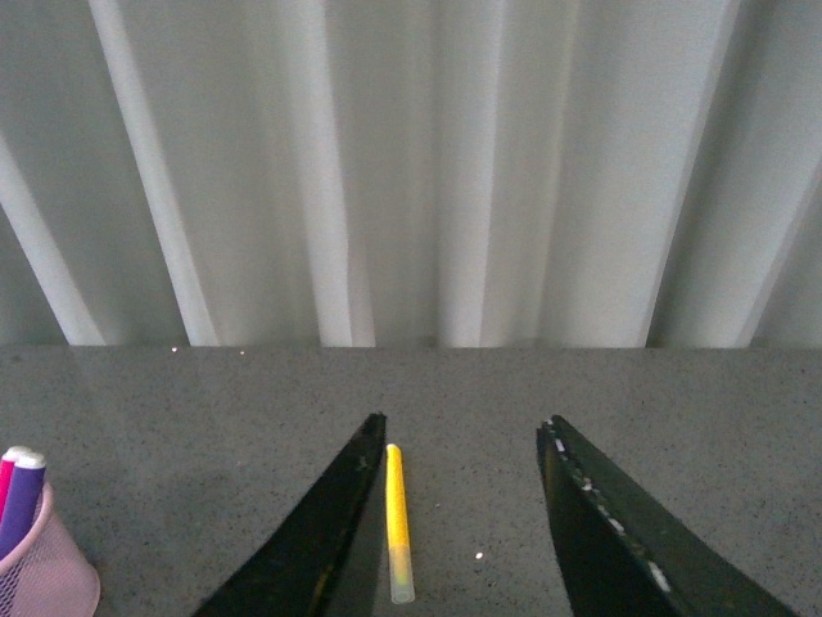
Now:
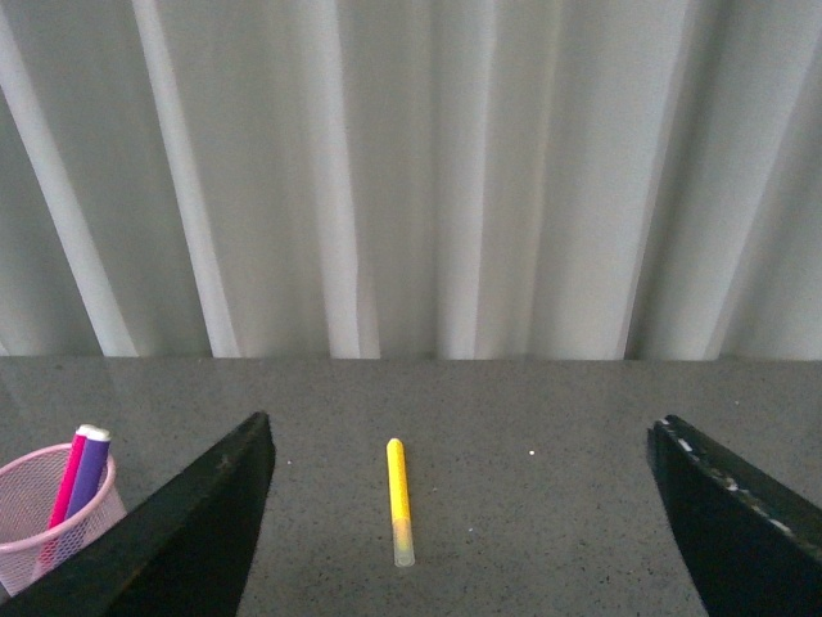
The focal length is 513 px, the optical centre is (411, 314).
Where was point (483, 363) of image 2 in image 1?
[490, 351]
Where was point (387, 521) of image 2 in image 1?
[383, 546]
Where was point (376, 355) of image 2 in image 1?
[371, 342]
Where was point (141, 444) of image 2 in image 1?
[104, 450]
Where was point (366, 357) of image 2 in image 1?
[359, 346]
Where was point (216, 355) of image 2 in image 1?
[192, 343]
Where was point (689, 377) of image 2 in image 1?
[719, 368]
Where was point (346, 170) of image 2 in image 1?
[332, 133]
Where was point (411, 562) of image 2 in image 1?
[411, 598]
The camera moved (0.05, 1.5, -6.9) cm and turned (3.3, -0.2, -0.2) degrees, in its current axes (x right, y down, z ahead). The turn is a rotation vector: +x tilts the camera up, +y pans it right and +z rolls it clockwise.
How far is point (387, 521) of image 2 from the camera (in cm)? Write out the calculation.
Match in image 1: (383, 546)
Lens distortion: small
Without the rotation = (383, 546) rotated by (-3.3, 0.2, 0.2) degrees = (383, 582)
Disparity in y = 582 − 521 = 61 px
Pixels from centre = 582 − 314 = 268 px
Depth = (focal length × move down − pixels from centre × move ahead) ÷ disparity = (513 × 1.5 − 268 × (-6.9)) ÷ 61 = (769.5 − (-1849.2)) ÷ 61 = 2618.7 ÷ 61 = 42.9 cm
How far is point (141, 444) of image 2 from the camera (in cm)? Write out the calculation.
Match in image 1: (104, 450)
Lens distortion: small
Without the rotation = (104, 450) rotated by (-3.3, 0.2, 0.2) degrees = (101, 481)
Disparity in x = 101 − 141 = -40 px
Pixels from centre = 101 − 411 = -310 px
Depth = (focal length × move right − pixels from centre × move ahead) ÷ disparity = (513 × 0.05 − (-310) × (-6.9)) ÷ (-40) = (25.65 − 2139) ÷ (-40) = -2113.35 ÷ (-40) = 52.8 cm
